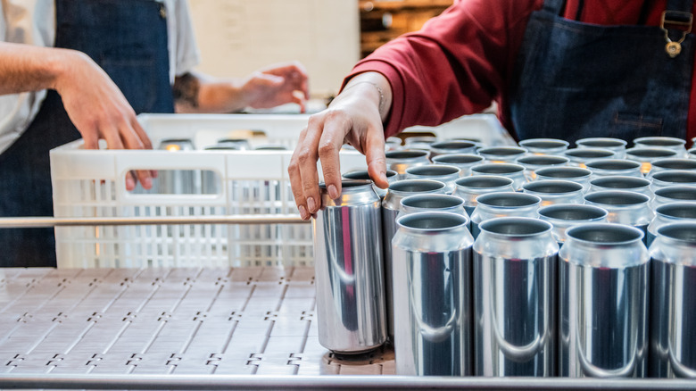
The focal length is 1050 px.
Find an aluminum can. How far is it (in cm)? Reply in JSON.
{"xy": [350, 270], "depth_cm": 89.4}
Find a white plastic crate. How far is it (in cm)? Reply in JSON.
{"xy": [185, 243], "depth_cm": 122.5}
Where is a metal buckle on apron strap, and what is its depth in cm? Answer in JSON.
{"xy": [678, 25], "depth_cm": 124.1}
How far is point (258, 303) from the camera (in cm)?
105.6
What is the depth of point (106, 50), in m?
1.644
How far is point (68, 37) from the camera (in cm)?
157.2
